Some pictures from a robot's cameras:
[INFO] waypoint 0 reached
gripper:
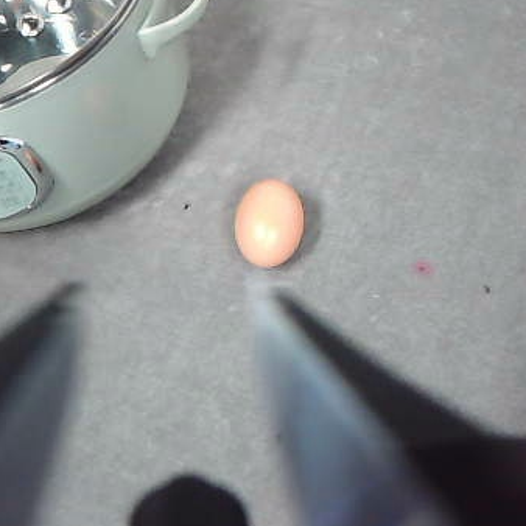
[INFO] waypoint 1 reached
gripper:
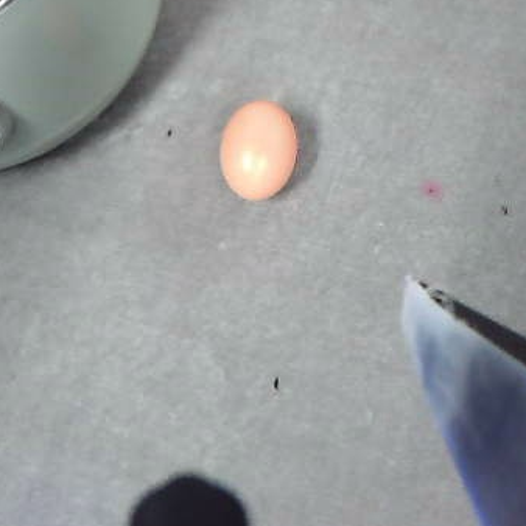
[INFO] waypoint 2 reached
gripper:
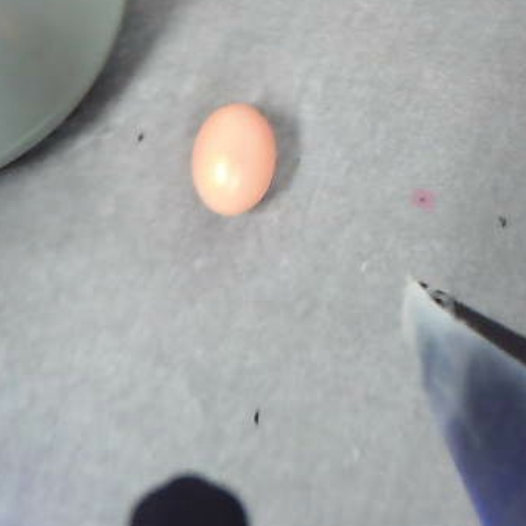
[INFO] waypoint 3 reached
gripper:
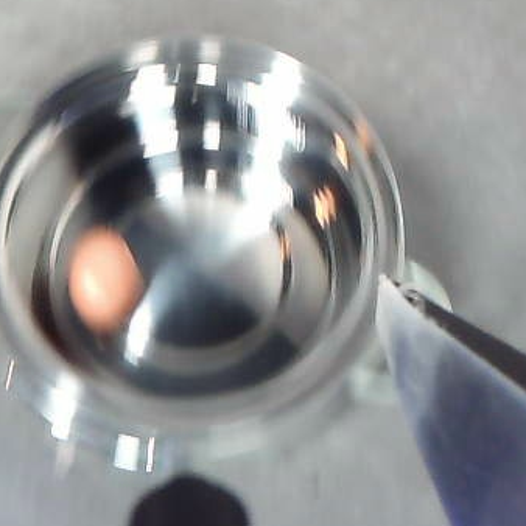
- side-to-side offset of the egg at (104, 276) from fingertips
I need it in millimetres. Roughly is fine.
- 47 millimeters left
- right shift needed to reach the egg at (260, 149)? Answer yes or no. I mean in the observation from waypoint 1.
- yes
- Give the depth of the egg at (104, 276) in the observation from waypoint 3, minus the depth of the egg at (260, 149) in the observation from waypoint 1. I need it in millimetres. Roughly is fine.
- 64 millimeters
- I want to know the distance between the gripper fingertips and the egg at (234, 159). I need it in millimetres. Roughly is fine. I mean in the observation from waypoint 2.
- 213 millimeters
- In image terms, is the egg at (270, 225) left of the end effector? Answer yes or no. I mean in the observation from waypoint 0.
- no
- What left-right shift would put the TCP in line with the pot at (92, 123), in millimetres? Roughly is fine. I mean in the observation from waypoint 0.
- 52 millimeters left
